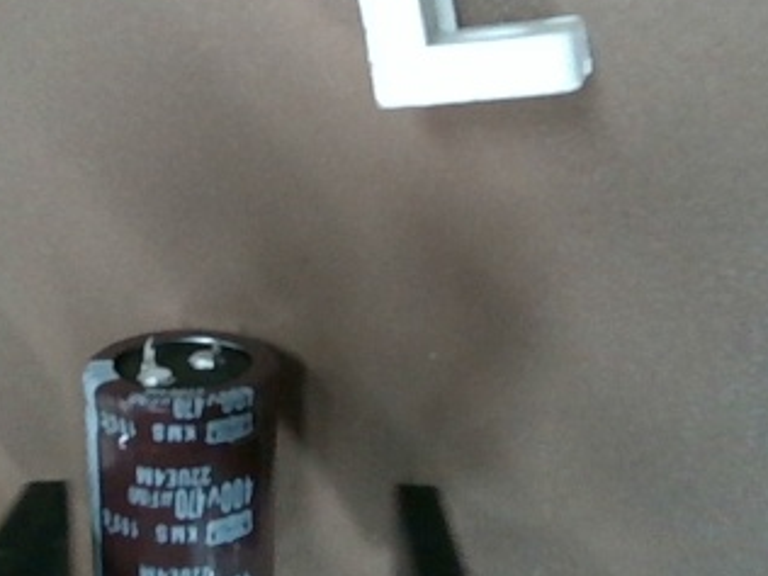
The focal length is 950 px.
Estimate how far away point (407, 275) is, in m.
0.152
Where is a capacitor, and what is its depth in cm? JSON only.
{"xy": [178, 402], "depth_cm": 13.8}
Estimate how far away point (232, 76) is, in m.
0.151
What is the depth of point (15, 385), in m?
0.173
